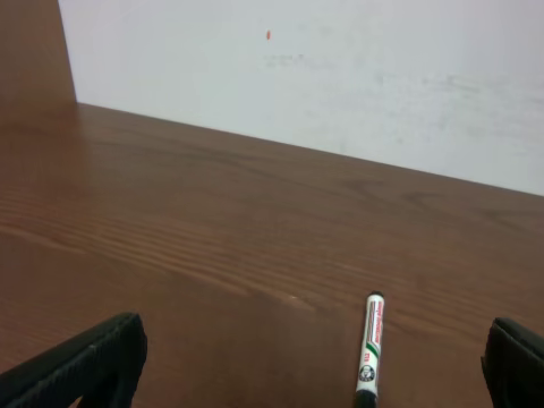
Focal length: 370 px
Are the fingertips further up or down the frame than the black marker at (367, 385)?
up
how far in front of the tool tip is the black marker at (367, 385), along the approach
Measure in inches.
4.0 in
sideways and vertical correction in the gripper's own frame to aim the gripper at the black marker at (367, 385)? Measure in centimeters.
3.8 cm right, then 15.1 cm down
